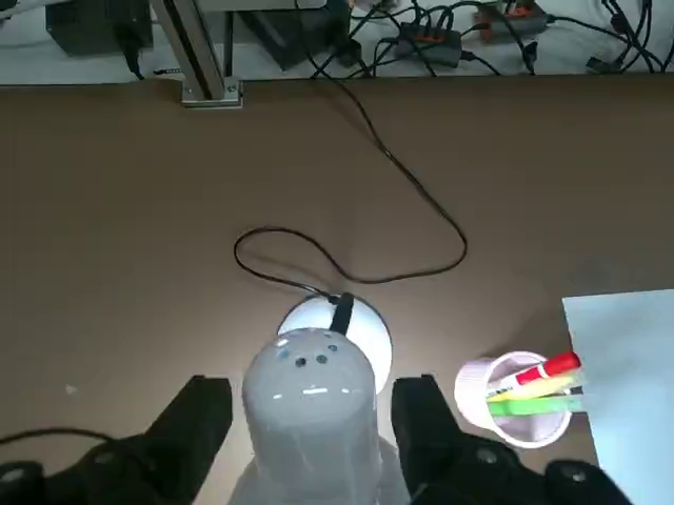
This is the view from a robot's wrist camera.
Prompt: Who's closer to the camera, the spot at (238,473) or the spot at (529,110)?
Response: The spot at (238,473).

Prompt: How far apart are the spot at (607,127) and the spot at (238,473) in real space, point to point? Report lengths in cm.
Response: About 67.6cm.

Prompt: How far back from the lens is the spot at (466,178)? Report lengths in cm.
Response: About 55.7cm.

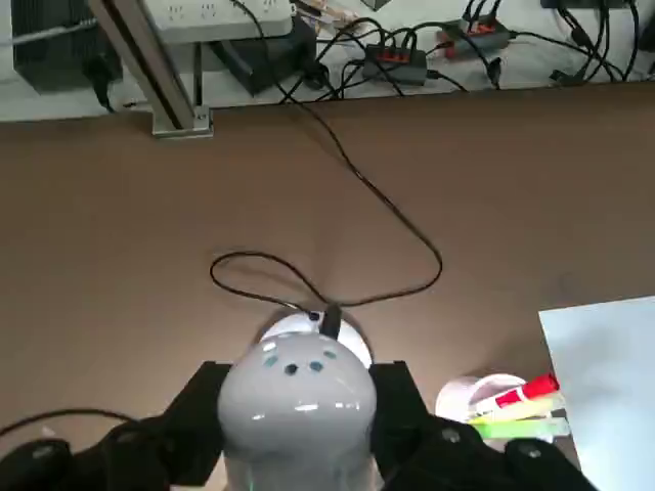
Prompt: Who's closer to the camera, the spot at (28,332) or the spot at (487,75)?
Response: The spot at (28,332).

Prompt: How far apart are the spot at (425,64) and the spot at (28,332) in real space, point to point? Report lengths in cm.
Response: About 63.7cm.

Prompt: How far back from the lens is the spot at (401,120)? Report lengths in cm.
Response: About 57.9cm.

